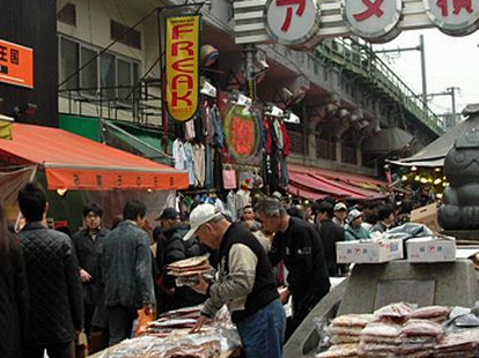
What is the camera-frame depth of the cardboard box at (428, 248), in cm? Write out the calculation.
Opposite edges: (405, 250), (456, 248)
Real size across the view ≈ 38.7 cm
Size in the image = √((456 − 405)² + (250 − 248)²) = 51 px
Focal length ≈ 740 px
Depth = focal length × real size ÷ size in the image = 740 × 38.7 ÷ 51 = 561.5 cm
